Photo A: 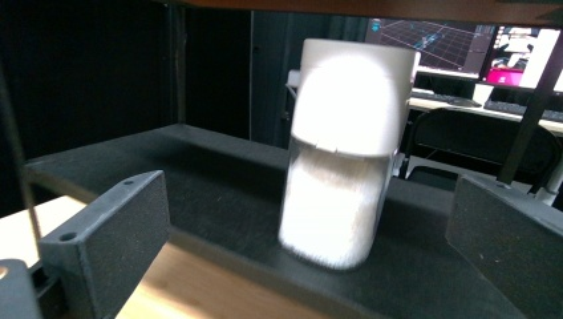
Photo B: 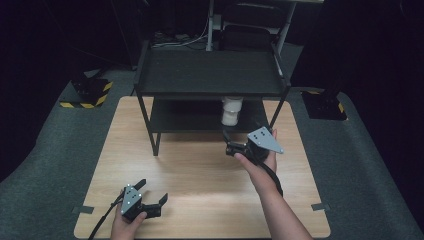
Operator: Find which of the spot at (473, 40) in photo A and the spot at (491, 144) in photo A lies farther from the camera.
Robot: the spot at (473, 40) in photo A
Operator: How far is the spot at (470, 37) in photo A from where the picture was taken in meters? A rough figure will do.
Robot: around 1.3m
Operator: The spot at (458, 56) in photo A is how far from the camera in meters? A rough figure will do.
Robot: around 1.4m
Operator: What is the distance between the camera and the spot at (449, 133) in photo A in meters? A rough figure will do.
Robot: around 1.0m
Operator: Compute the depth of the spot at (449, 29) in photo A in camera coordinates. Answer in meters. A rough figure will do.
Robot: around 1.4m
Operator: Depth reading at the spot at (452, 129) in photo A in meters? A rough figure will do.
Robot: around 1.0m
